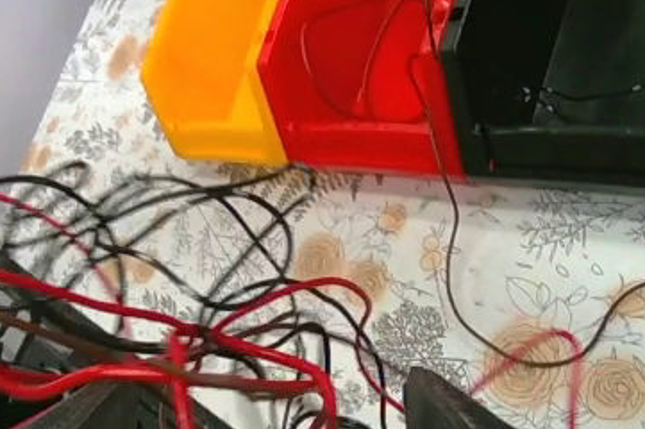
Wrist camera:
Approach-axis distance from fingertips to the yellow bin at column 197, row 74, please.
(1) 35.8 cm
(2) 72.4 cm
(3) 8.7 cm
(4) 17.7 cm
1
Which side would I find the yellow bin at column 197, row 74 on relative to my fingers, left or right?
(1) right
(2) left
2
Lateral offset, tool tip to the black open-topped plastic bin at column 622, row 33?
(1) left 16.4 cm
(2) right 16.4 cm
2
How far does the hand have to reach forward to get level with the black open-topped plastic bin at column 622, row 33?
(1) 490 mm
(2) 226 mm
2
